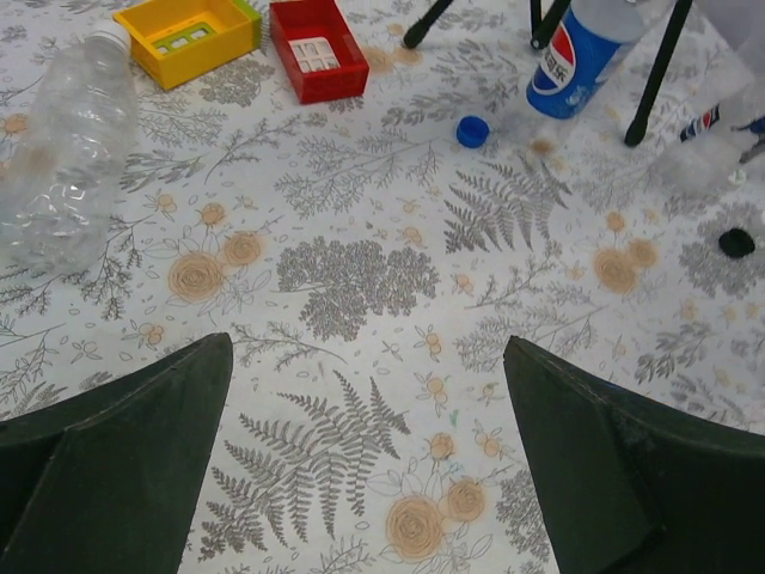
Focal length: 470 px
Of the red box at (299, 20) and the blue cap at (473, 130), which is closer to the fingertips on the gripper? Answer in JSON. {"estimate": "blue cap"}
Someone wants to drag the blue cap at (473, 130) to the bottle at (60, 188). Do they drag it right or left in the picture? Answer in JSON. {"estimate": "left"}
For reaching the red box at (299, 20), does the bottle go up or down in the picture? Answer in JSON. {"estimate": "up"}
